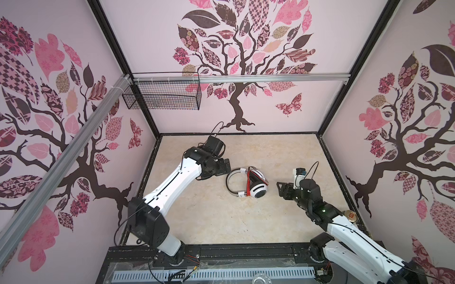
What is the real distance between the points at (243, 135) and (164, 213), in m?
0.87
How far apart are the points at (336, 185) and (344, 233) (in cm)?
53.7
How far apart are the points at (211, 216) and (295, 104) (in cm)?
85.9
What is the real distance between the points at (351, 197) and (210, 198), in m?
0.80
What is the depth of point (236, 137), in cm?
119.5
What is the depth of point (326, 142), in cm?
123.0
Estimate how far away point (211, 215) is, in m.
0.88
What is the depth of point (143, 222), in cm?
45.8
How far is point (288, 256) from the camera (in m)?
0.77
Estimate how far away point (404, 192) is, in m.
0.68
